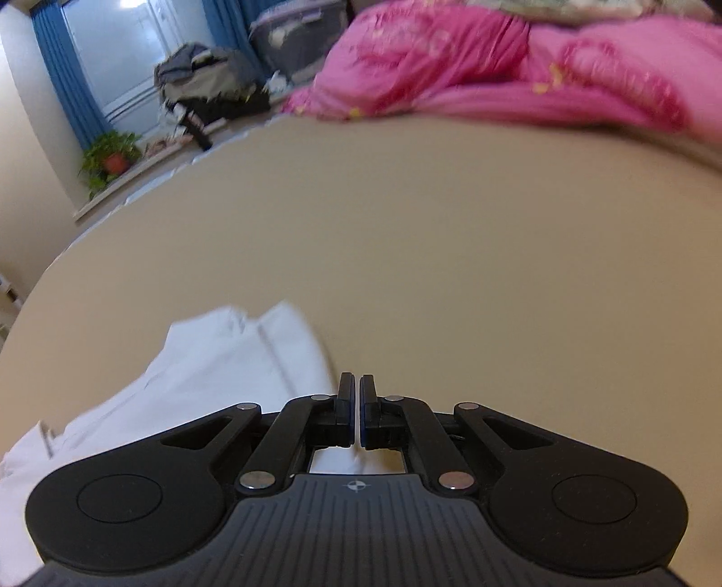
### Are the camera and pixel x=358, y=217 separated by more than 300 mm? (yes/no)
yes

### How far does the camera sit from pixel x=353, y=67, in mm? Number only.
718

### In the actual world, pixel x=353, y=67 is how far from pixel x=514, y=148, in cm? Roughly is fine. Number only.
51

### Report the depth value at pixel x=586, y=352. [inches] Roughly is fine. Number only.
7

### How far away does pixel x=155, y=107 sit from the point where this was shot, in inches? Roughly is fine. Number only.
66

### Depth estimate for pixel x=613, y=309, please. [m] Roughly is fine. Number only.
0.20

